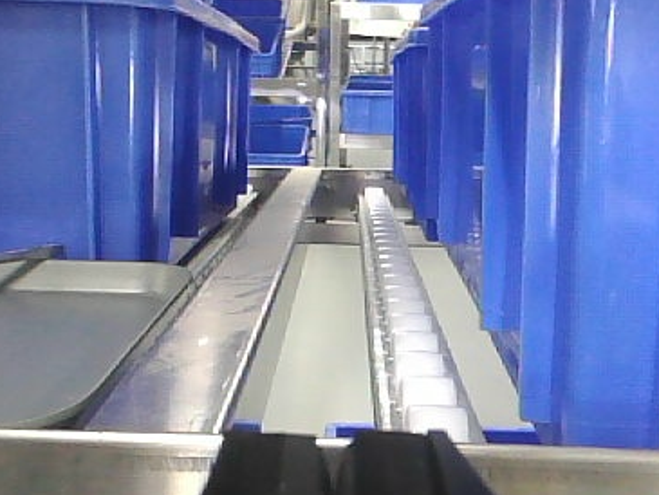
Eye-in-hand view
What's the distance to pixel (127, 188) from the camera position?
Roughly 48.2 cm
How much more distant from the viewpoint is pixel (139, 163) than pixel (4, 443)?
Roughly 24.5 cm
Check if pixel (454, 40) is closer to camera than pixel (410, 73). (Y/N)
Y
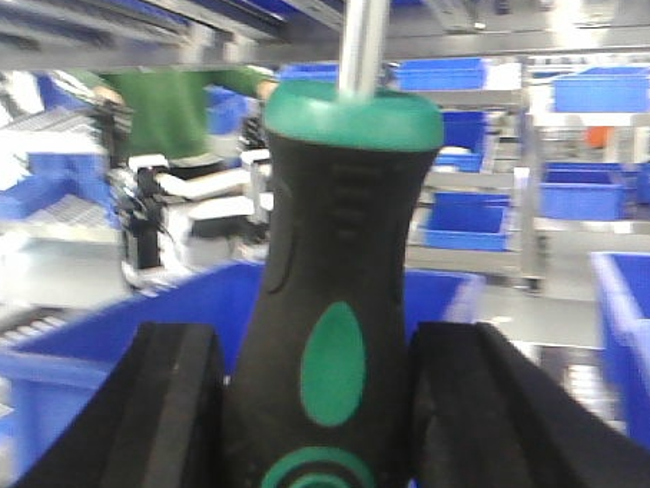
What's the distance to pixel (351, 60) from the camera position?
Roughly 9.6 cm
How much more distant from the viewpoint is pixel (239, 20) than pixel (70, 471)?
Roughly 83.8 cm
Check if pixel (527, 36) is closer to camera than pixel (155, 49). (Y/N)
Y
